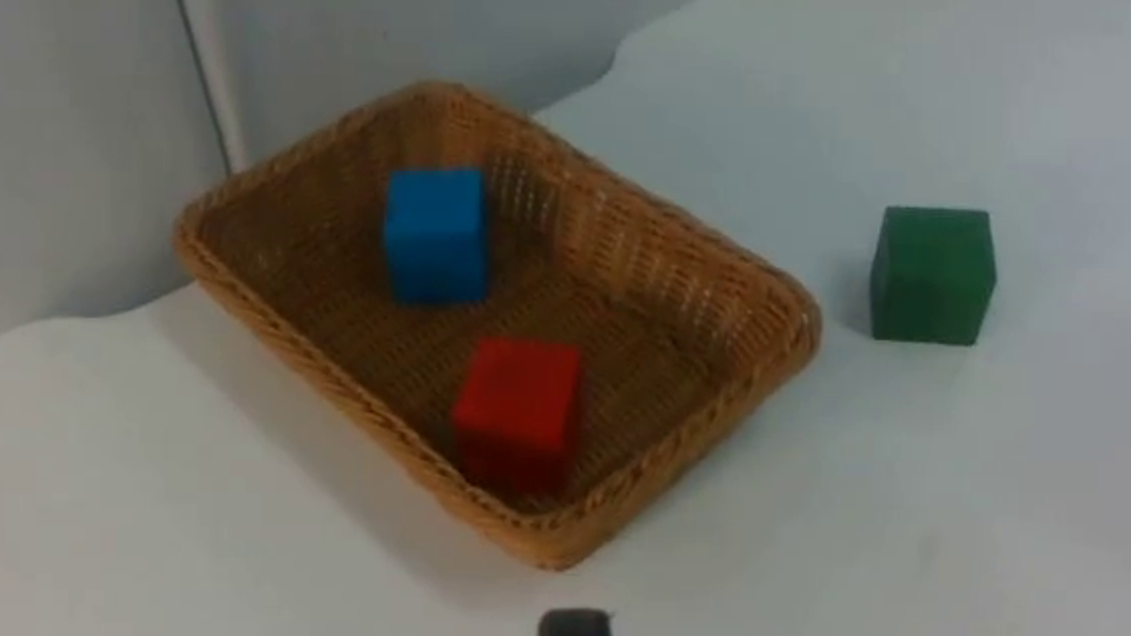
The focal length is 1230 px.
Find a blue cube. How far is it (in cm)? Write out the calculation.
Location: (435, 216)
Endpoints: (435, 172), (435, 302)
Span in pixels = 302 - 172 = 130 px
True span ≈ 6.8 cm
Depth = focal length * true span / span in pixels = 1230 * 6.8 / 130 = 64.3 cm
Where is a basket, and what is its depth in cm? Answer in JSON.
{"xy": [691, 331], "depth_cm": 61.2}
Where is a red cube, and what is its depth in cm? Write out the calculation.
Location: (516, 413)
Endpoints: (507, 490), (524, 340)
Span in pixels = sqrt((524 - 507)^2 + (490 - 340)^2) = 151 px
True span ≈ 6.8 cm
Depth = focal length * true span / span in pixels = 1230 * 6.8 / 151 = 55.4 cm
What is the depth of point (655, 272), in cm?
61.8
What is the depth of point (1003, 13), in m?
0.824
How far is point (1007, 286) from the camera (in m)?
0.651
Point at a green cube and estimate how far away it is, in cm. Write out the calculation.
Location: (936, 262)
Endpoints: (930, 341), (937, 210)
Span in pixels = sqrt((937 - 930)^2 + (341 - 210)^2) = 131 px
True span ≈ 6.5 cm
Depth = focal length * true span / span in pixels = 1230 * 6.5 / 131 = 61.0 cm
